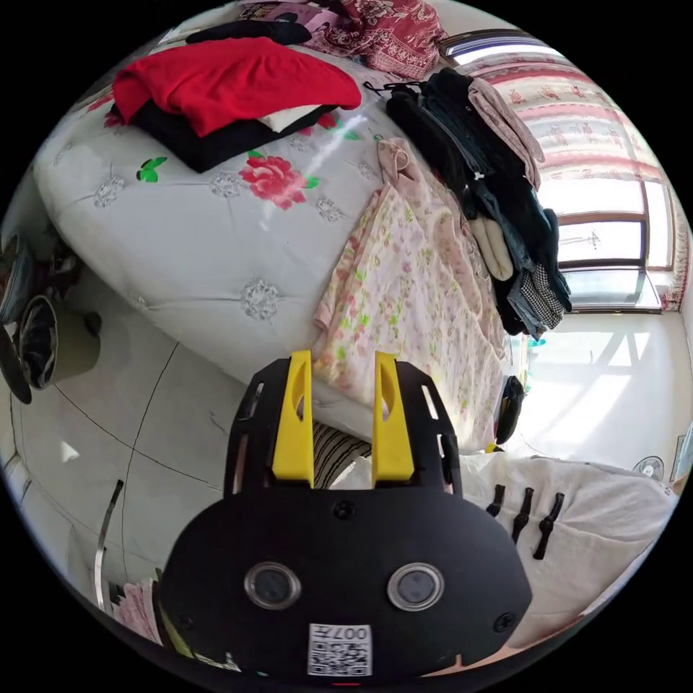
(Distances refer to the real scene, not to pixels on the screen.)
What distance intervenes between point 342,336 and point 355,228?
14.4 cm

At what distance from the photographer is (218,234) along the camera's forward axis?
12.9cm

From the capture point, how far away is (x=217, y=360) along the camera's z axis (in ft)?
0.530

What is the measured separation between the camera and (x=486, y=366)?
0.498 metres

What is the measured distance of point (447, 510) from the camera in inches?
1.72

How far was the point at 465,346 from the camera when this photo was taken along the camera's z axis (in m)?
0.411

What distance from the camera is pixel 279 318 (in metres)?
0.164

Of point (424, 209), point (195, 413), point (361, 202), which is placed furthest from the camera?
point (195, 413)

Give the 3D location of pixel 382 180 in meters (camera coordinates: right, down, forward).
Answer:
(0.058, -0.289, 0.266)

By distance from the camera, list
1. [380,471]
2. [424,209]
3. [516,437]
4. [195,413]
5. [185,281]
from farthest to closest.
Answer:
1. [516,437]
2. [195,413]
3. [424,209]
4. [185,281]
5. [380,471]

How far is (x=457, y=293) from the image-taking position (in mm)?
387

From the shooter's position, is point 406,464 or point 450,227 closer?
point 406,464

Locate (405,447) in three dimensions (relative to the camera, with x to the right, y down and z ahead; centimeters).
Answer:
(2.1, 3.5, 6.8)

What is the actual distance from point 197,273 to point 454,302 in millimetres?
423

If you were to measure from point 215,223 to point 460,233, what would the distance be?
0.557m

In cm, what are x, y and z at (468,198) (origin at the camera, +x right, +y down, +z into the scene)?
(41.1, -52.5, 50.5)

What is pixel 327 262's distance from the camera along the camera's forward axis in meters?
0.196

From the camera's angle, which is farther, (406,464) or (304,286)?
(304,286)

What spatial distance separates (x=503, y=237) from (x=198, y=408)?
1.359 metres

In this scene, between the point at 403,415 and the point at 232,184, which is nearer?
the point at 403,415

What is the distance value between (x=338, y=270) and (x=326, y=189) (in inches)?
4.50

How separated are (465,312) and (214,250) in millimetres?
469

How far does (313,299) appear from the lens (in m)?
0.183
